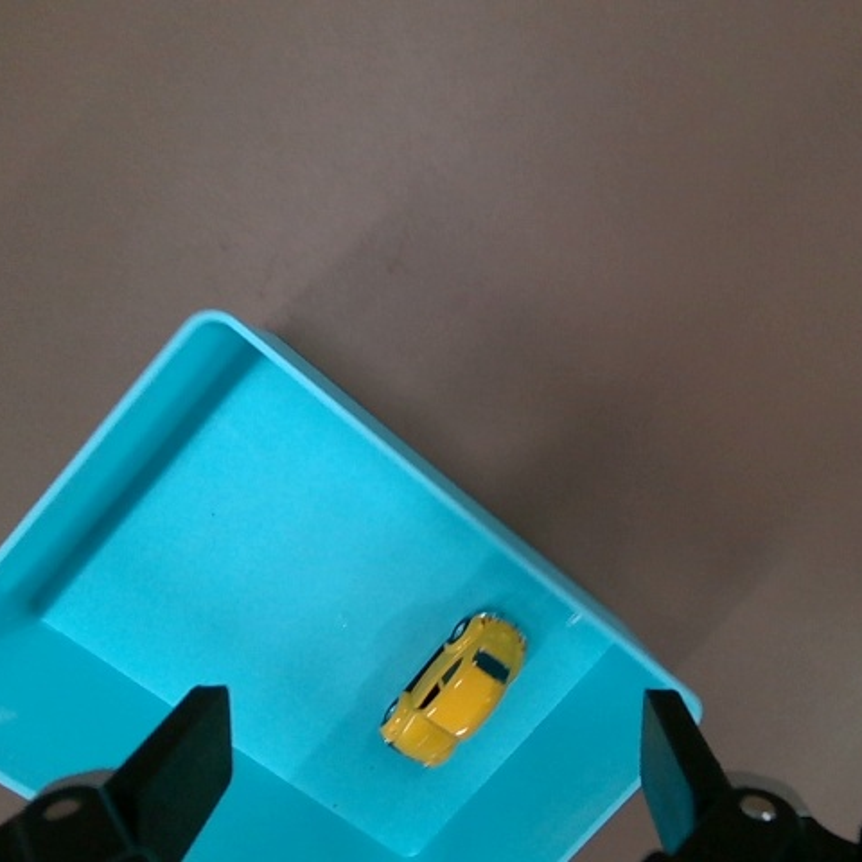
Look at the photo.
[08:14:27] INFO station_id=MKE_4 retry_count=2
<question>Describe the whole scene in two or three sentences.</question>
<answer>A small yellow toy car sits inside a blue rectangular bin on a plain brownish surface. Two black gripper fingers reach in from the bottom corners of the view.</answer>
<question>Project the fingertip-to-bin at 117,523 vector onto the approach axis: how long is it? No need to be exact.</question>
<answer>Estimated 9 inches.</answer>
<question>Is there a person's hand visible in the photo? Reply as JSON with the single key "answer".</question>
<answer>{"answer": "no"}</answer>
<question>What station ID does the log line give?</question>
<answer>MKE_4</answer>
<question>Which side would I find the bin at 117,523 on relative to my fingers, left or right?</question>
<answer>Left.</answer>
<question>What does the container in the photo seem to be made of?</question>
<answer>Probably plastic</answer>
